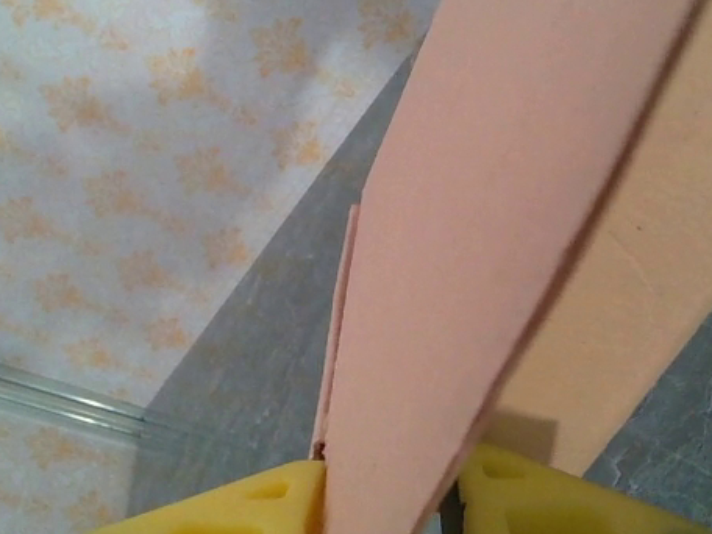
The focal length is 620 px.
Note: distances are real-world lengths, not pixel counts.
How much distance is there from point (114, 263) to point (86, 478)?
261 millimetres

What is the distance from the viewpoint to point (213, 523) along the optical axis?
7.1 cm

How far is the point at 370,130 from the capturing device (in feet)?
1.78

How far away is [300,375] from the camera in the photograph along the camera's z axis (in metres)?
0.46

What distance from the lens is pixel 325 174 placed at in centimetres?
59.0

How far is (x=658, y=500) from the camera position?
0.20 m

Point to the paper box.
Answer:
[508,261]

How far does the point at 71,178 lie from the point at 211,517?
1.909 feet

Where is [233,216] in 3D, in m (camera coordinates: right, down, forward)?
(-0.125, -0.052, 0.630)

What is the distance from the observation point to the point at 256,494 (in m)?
0.08

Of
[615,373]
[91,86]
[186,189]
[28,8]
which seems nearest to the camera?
[615,373]

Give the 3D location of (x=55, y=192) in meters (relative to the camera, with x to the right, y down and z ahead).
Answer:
(-0.287, -0.071, 0.592)

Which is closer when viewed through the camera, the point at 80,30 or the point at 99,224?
the point at 80,30

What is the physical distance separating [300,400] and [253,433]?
7.0 centimetres

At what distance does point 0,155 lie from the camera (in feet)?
1.84

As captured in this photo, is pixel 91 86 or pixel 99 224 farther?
pixel 99 224

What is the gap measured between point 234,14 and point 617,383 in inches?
19.41

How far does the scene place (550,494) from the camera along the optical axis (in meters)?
0.07
